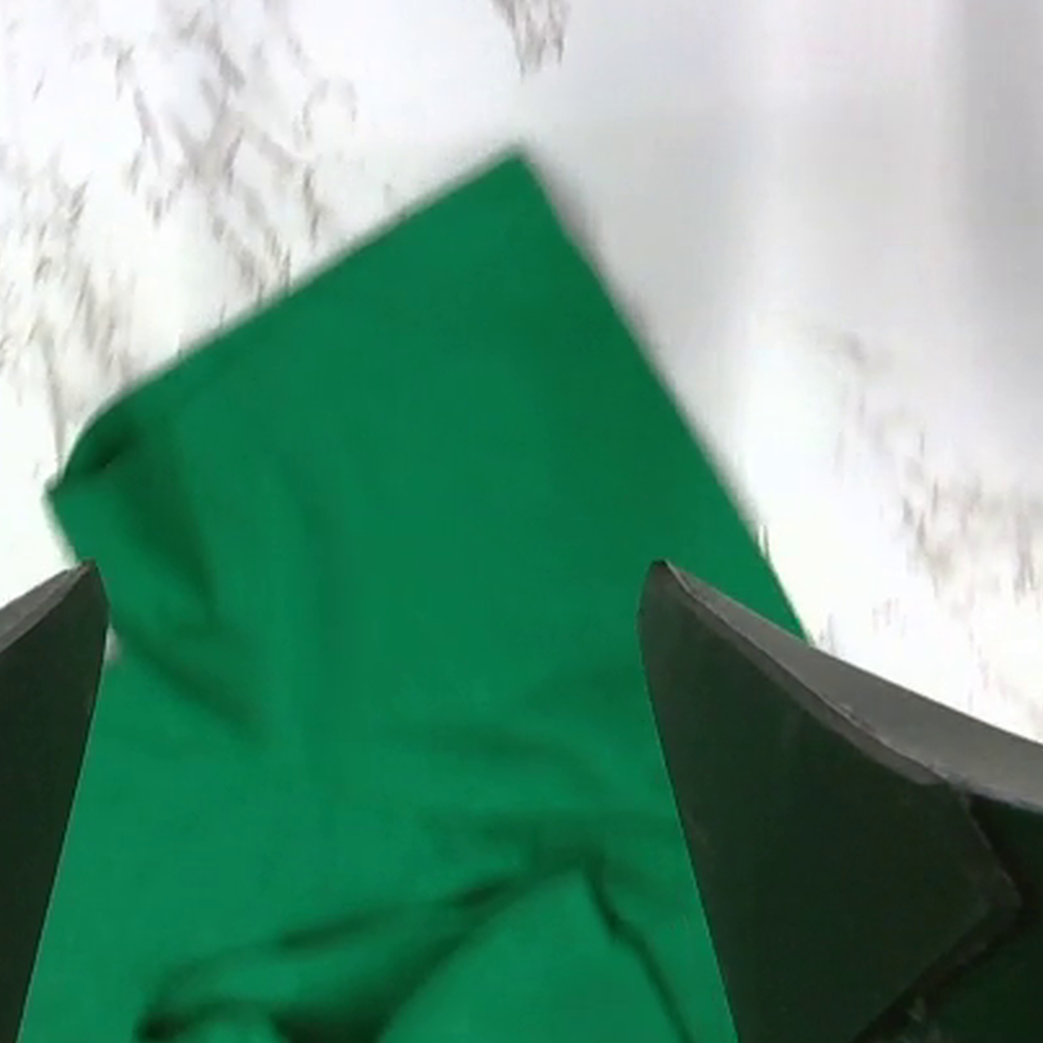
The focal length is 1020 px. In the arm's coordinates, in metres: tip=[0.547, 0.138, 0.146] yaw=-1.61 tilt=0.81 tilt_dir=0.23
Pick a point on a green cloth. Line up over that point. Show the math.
Green cloth: at (376, 839)
Spot straight below the gripper: (500, 491)
Gap right in the picture: about -0.036 m
Gap up in the picture: about -0.102 m
Picture right, in the arm's axes = (cos(yaw), sin(yaw)) = (cos(-1.61), sin(-1.61)) = (-0.039, -0.999)
Picture up, in the arm's axes = (-sin(yaw), cos(yaw)) = (0.999, -0.039)
Move = gap right * picture right + gap up * picture up = -0.036 * (-0.039, -0.999) + (-0.102) * (0.999, -0.039) = (-0.100, 0.040) m
Goal = tip + move = (0.547, 0.138) + (-0.100, 0.040) = (0.447, 0.178) m
Length of the move = sqrt((-0.100)^2 + 0.040^2) = 0.108 m
Lined up to begin with (within 0.02 m)? 0.108 >= 0.02, so no
